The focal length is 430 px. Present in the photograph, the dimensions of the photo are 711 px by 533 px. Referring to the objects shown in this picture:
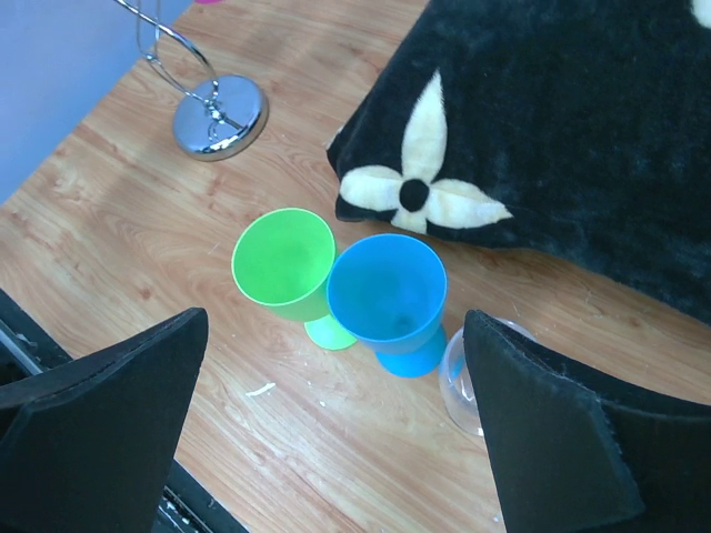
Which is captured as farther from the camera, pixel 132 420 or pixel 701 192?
pixel 701 192

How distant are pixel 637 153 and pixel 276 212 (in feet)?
0.847

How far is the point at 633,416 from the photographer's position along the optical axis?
60mm

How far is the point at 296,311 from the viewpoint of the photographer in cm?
33.5

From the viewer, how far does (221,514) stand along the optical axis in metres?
0.433

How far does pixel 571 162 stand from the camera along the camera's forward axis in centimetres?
29.9

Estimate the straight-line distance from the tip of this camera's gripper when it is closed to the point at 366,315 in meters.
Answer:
0.197

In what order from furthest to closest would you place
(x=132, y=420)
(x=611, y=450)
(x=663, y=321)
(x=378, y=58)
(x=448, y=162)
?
(x=378, y=58), (x=663, y=321), (x=448, y=162), (x=132, y=420), (x=611, y=450)

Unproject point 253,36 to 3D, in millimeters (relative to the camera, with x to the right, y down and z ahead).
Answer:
(-163, -376, 709)

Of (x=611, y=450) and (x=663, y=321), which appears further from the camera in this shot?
(x=663, y=321)

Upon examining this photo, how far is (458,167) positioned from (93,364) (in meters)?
0.309

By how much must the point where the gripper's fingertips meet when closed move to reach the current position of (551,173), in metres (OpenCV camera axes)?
(0.151, -0.085, 0.162)

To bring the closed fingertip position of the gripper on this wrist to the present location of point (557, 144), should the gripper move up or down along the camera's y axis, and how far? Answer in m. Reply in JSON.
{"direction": "up", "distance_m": 0.103}

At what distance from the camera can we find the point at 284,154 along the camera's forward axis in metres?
0.593

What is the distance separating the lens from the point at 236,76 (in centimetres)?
64.6

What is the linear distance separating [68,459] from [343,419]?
0.383 m

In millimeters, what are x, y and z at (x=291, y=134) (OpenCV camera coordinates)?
(-85, -180, 604)

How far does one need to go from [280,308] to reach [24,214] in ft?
1.887

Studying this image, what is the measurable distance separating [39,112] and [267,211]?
1.514 feet

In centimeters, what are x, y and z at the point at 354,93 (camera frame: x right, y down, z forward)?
(0.4, -24.0, 60.8)

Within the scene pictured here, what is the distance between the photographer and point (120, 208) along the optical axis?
62.2 cm

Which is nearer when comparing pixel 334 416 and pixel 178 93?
pixel 334 416

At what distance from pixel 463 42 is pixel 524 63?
0.181ft

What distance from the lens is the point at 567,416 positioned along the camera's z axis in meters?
0.079

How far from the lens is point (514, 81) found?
0.308m

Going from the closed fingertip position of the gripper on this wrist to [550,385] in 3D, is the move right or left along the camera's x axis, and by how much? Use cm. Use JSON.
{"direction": "right", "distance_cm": 4.6}

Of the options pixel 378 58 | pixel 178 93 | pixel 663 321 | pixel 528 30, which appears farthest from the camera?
pixel 178 93
